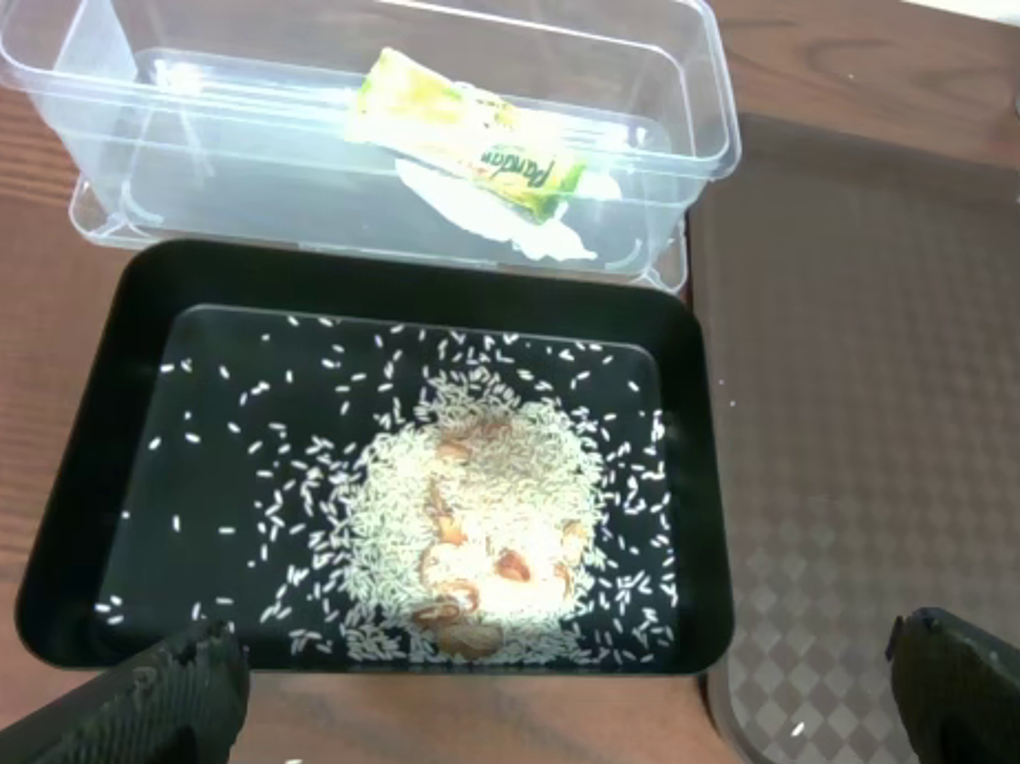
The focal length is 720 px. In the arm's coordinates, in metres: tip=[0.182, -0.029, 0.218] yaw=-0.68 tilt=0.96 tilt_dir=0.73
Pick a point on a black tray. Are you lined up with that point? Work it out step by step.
Black tray: at (93, 531)
Spot straight below the gripper: (435, 734)
Error right in the image: about -0.145 m
Error up in the image: about 0.072 m
Image right, in the arm's axes = (cos(yaw), sin(yaw)) = (cos(-0.68), sin(-0.68)) = (0.778, -0.629)
Image up, in the arm's axes = (-sin(yaw), cos(yaw)) = (0.629, 0.778)
Move = error right * image right + error up * image up = -0.145 * (0.778, -0.629) + 0.072 * (0.629, 0.778) = (-0.068, 0.147) m
New position = tip + move = (0.182, -0.029) + (-0.068, 0.147) = (0.114, 0.118) m
Distance to move = sqrt((-0.068)^2 + 0.147^2) = 0.162 m
Lined up (within 0.02 m)? 0.162 >= 0.02, so no
